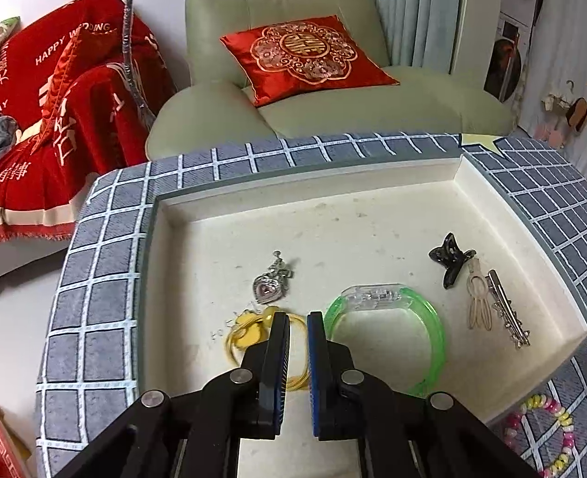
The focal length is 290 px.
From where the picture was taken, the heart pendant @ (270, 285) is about 7in away.
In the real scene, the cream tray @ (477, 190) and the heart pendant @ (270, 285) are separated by 9in, point to point.
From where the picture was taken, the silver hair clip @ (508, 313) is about 6in away.
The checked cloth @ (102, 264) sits 8in from the camera.
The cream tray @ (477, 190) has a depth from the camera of 9in.
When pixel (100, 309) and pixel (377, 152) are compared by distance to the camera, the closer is pixel (100, 309).
